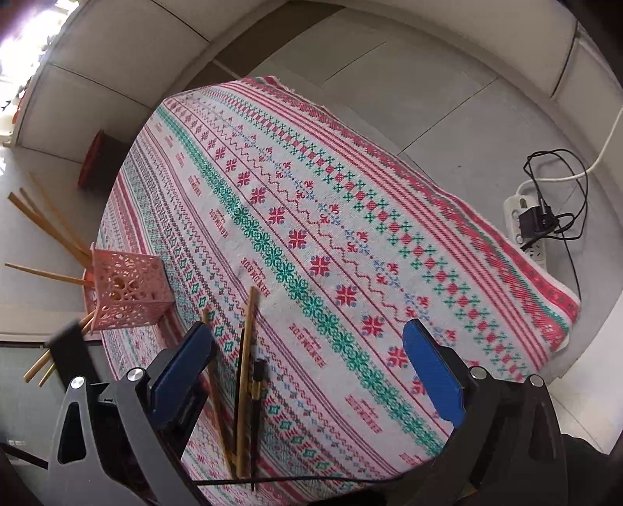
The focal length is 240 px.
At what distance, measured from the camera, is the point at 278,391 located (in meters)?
0.180

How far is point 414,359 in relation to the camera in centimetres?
9.7

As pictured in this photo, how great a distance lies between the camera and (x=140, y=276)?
0.225 meters

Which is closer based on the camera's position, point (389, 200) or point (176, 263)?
point (389, 200)

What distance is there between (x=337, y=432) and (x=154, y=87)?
49.25 inches

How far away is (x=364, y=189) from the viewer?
16.3 cm

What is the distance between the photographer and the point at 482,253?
0.417 ft

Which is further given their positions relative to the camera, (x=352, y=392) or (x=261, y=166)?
(x=261, y=166)

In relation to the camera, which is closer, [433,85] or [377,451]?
[377,451]

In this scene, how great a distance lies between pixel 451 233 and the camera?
5.36 inches

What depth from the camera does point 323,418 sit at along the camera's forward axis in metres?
0.161

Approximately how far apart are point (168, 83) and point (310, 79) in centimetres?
73.1

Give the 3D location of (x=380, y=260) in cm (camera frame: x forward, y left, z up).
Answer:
(15.5, -4.8, -0.2)

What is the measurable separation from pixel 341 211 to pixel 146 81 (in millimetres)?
1120

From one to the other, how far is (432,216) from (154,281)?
11.18 inches

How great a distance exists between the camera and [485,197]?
328 millimetres

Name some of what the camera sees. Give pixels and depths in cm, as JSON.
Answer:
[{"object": "pink lattice holder", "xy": [128, 290], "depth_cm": 20.1}]

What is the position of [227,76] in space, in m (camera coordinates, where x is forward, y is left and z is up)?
(0.677, 0.300, 0.685)
